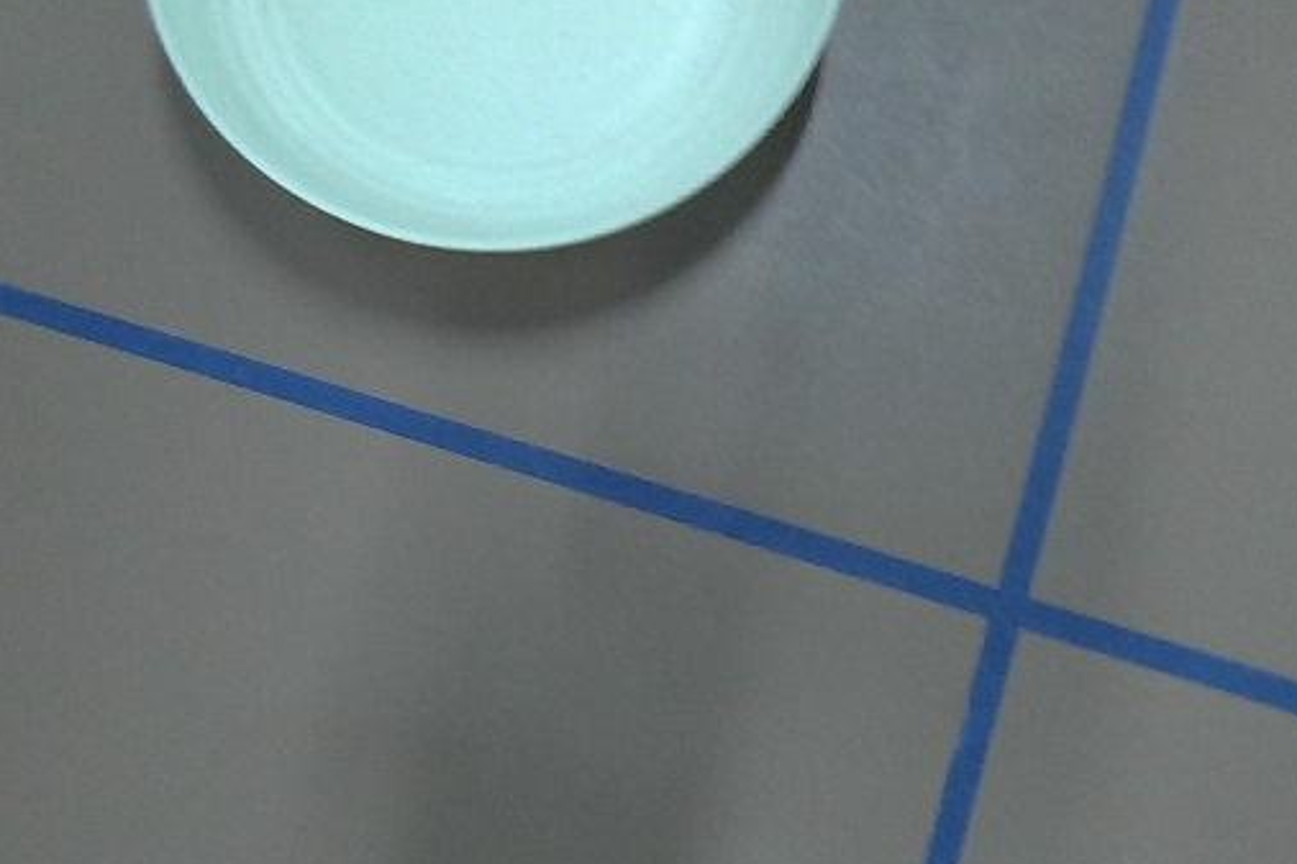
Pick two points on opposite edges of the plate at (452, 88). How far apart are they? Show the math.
Real span ~ 18.9 cm
Opposite edges: (190, 92), (795, 92)
Span in the image = 795 - 190 = 605 px
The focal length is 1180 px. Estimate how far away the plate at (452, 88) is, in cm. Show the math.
Distance = focal length * real span / span in the image = 1180 * 18.9 / 605 = 36.9 cm
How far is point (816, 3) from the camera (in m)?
0.38
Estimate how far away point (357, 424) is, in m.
0.38
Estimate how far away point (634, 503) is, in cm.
37.5
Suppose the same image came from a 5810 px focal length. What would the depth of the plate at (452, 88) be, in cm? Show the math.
Distance = focal length * real span / span in the image = 5810 * 18.9 / 605 = 181.5 cm
